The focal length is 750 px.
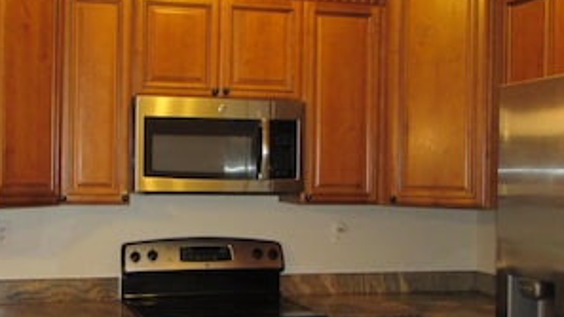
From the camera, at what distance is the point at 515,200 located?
2403 millimetres

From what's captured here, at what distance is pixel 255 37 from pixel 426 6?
76 centimetres

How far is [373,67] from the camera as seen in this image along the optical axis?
3.46 meters

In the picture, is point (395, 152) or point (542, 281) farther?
point (395, 152)

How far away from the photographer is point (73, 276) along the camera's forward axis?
331 centimetres

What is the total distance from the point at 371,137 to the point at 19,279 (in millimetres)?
1704

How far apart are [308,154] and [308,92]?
28cm

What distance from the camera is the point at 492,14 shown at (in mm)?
3268

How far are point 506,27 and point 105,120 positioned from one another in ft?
5.67

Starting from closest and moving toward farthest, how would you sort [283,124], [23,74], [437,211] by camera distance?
[23,74]
[283,124]
[437,211]

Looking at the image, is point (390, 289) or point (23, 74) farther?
point (390, 289)

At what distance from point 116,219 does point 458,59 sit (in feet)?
5.47

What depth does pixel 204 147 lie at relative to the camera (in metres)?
3.20

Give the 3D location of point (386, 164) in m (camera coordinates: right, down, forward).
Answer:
(0.46, 0.03, 3.43)

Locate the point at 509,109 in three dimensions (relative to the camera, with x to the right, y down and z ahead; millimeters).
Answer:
(717, -155, 2471)

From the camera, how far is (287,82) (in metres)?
3.34

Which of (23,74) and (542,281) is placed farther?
(23,74)

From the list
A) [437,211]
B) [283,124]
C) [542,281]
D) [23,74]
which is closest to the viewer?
[542,281]

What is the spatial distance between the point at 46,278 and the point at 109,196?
540mm

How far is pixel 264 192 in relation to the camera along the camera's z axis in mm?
3265

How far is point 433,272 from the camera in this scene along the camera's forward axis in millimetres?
3895

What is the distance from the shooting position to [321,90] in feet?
11.1

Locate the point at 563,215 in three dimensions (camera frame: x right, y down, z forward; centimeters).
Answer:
(78, 16, 219)
